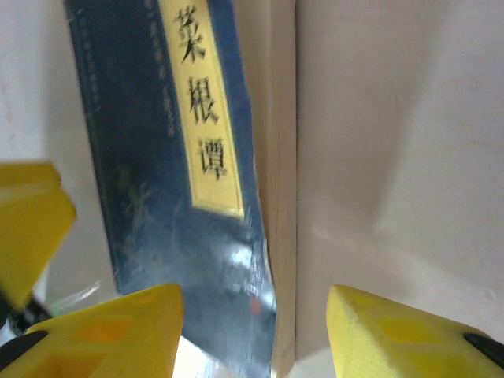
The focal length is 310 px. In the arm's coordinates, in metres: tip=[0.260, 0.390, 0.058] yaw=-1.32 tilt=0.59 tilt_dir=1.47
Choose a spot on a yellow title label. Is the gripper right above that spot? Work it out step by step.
Yellow title label: at (214, 179)
Spot straight below the gripper: (308, 247)
Error right in the image ≈ -0.035 m
Error up in the image ≈ 0.029 m
Image right, in the arm's axes = (cos(yaw), sin(yaw)) = (cos(-1.32), sin(-1.32)) = (0.248, -0.969)
Image up, in the arm's axes = (-sin(yaw), cos(yaw)) = (0.969, 0.248)
Move = error right × image right + error up × image up = -0.035 × (0.248, -0.969) + 0.029 × (0.969, 0.248) = (0.019, 0.041) m
Target = tip + move = (0.260, 0.390) + (0.019, 0.041) = (0.279, 0.431) m
Length of the move = √(0.019² + 0.041²) = 0.045 m
Lined up (within 0.02 m)? 0.045 ≥ 0.02, so no
